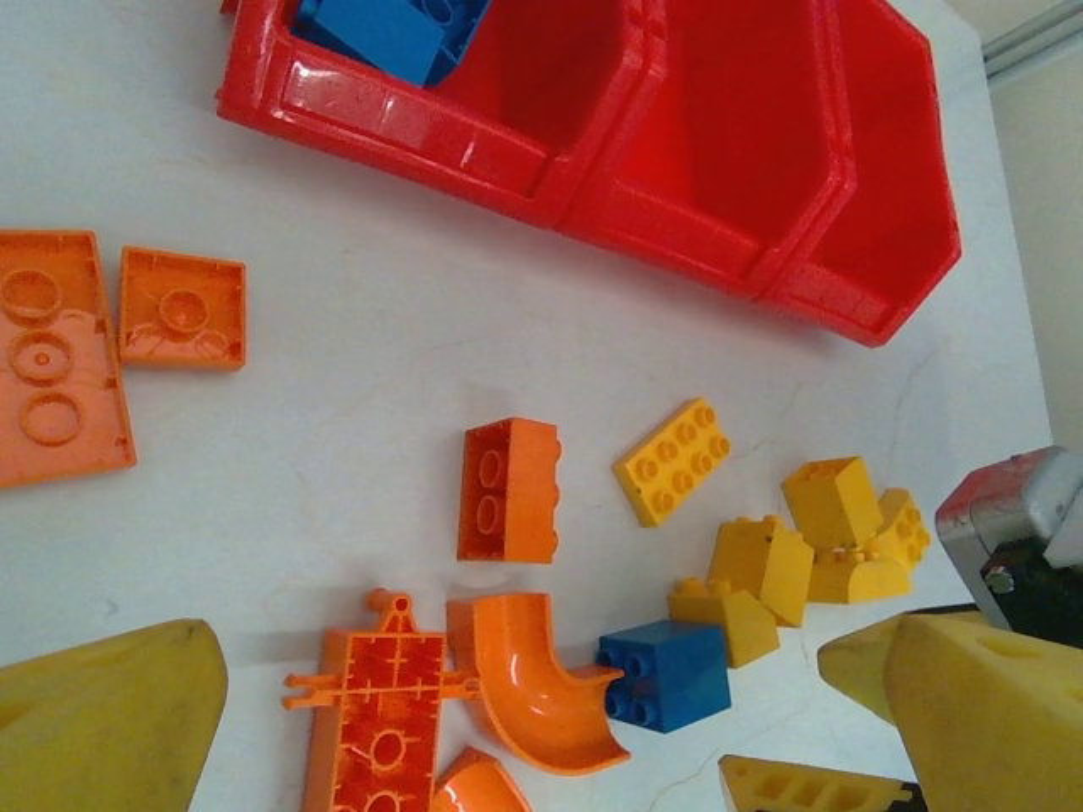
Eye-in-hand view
> Tell me the x, y and z of the small orange square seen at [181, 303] as seen from the camera, in mm, with x right, y up, z backward.
(-104, 29, -191)
